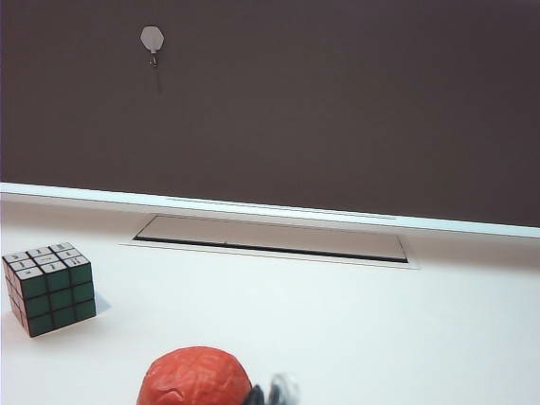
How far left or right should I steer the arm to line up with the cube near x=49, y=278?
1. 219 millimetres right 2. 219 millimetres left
2.
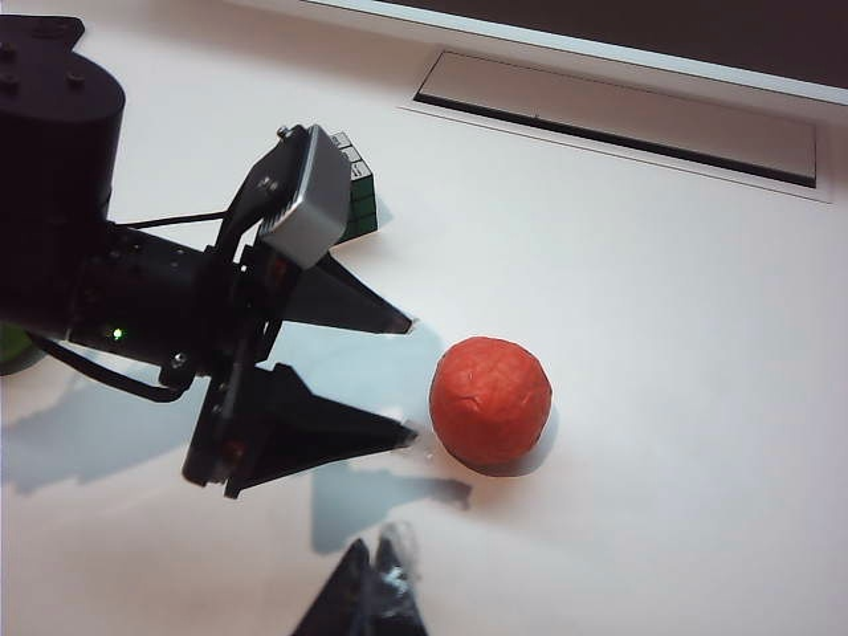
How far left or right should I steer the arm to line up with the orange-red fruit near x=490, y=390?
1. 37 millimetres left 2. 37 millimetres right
2.
